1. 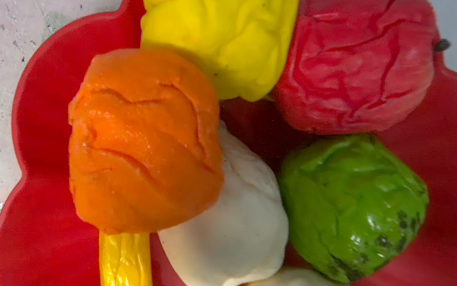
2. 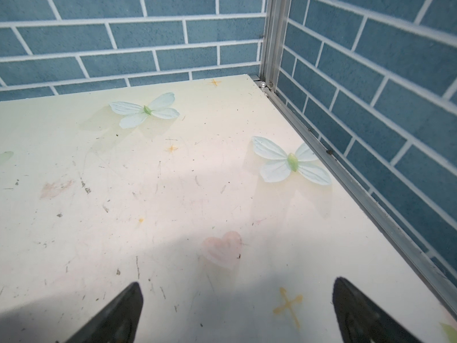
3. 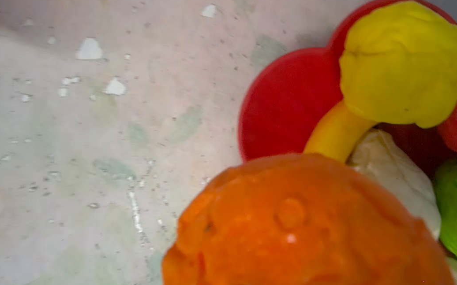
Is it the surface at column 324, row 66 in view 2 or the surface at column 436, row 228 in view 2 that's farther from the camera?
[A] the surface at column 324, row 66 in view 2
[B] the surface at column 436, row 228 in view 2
[A]

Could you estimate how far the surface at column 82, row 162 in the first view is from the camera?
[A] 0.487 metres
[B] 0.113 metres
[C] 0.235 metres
[B]

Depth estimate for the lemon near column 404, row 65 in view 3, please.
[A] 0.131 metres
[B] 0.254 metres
[A]

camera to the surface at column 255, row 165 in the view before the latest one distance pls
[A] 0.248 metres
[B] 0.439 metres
[A]

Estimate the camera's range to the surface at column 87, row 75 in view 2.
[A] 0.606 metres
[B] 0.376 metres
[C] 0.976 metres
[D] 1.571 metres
[B]

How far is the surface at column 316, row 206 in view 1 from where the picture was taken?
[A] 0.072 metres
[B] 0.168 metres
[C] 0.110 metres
[B]

